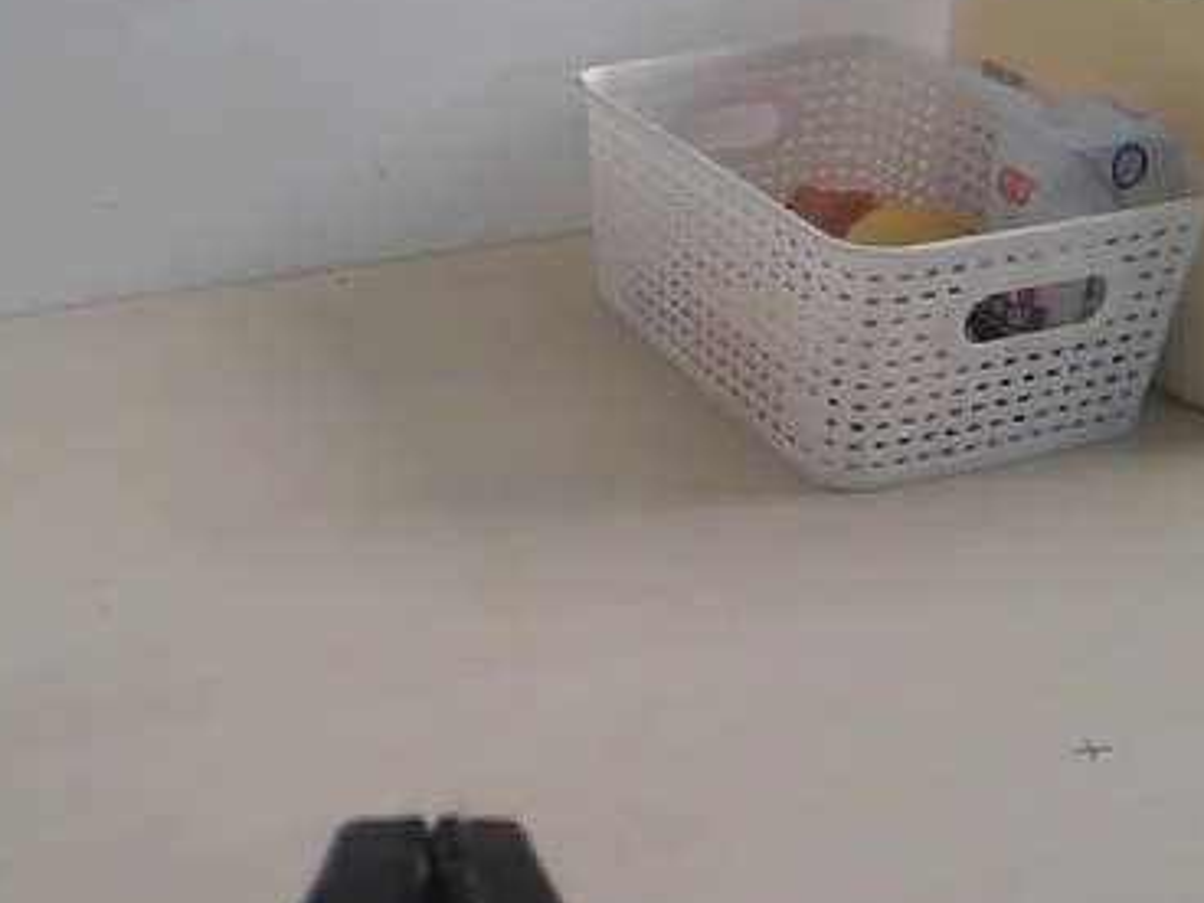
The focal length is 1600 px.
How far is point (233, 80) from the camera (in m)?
0.660
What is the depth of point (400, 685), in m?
0.457
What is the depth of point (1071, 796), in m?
0.412
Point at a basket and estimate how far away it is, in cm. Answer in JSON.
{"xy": [835, 348], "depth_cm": 51.9}
